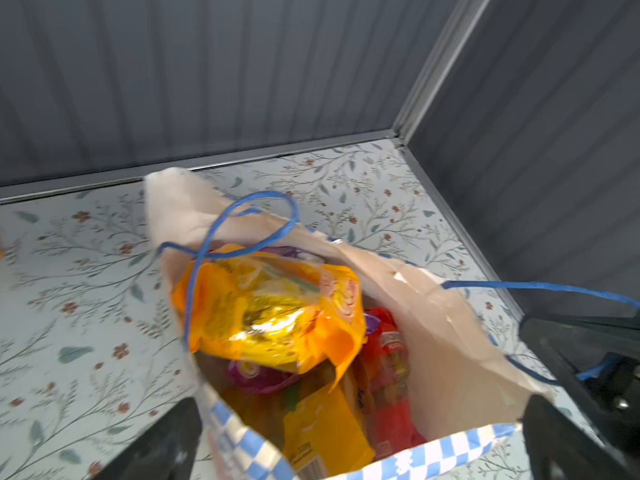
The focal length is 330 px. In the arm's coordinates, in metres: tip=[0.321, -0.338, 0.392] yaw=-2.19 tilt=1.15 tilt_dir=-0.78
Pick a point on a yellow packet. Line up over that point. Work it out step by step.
Yellow packet: pixel (278, 314)
Going straight down, the gripper lands at: (287, 457)
Error right in the picture ~ -0.013 m
Error up in the picture ~ 0.087 m
Picture right, in the arm's axes = (cos(yaw), sin(yaw)) = (cos(-2.19), sin(-2.19)) = (-0.580, -0.814)
Picture up, in the arm's axes = (-sin(yaw), cos(yaw)) = (0.814, -0.580)
Move = error right * picture right + error up * picture up = -0.013 * (-0.580, -0.814) + 0.087 * (0.814, -0.580) = (0.078, -0.040) m
New position = tip + move = (0.321, -0.338) + (0.078, -0.040) = (0.399, -0.378) m
Length of the move = sqrt(0.078**2 + (-0.040)**2) = 0.088 m
Lined up before the move (within 0.02 m)? 0.088 >= 0.02, so no
